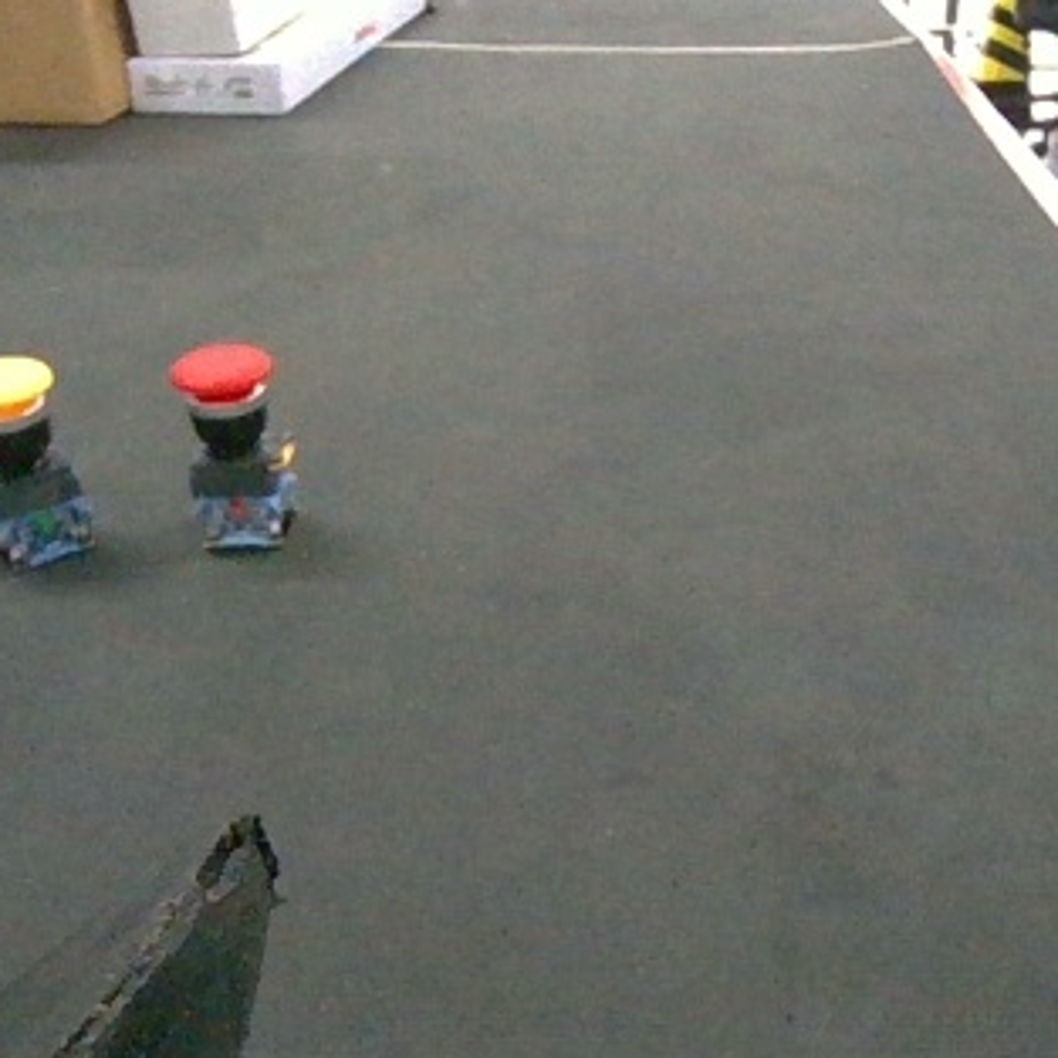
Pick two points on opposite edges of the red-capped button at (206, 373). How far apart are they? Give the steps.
Real span: about 3.9 cm
Endpoints: (170, 373), (272, 373)
Span in the image = 272 - 170 = 102 px
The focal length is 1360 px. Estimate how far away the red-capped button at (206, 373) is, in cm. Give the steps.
Distance = focal length * real span / span in the image = 1360 * 3.9 / 102 = 52.0 cm
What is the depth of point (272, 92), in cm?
119.1
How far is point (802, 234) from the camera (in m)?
0.930
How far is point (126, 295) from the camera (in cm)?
82.1
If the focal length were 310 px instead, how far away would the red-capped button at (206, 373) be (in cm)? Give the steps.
Distance = focal length * real span / span in the image = 310 * 3.9 / 102 = 11.9 cm
